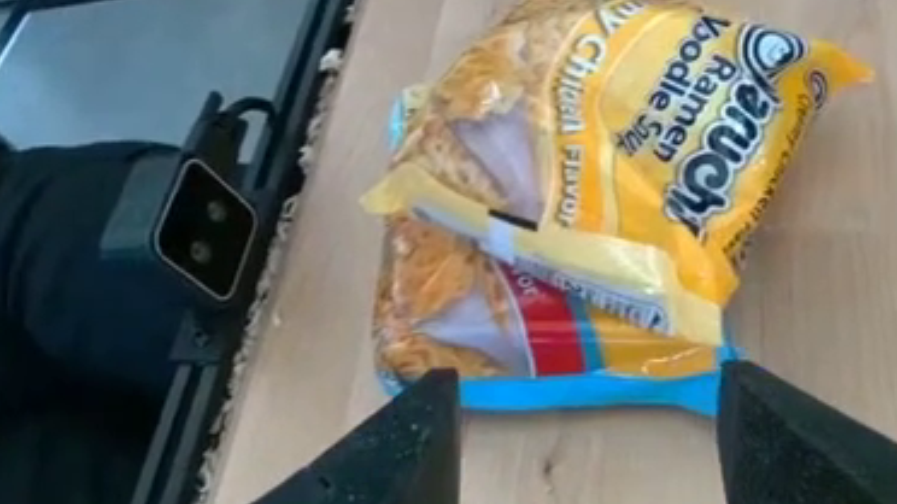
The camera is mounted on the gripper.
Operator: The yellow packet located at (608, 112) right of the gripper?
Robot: Yes
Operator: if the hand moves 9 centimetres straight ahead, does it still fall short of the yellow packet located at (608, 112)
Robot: Yes
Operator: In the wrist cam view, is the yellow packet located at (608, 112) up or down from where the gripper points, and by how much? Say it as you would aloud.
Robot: Up by two centimetres
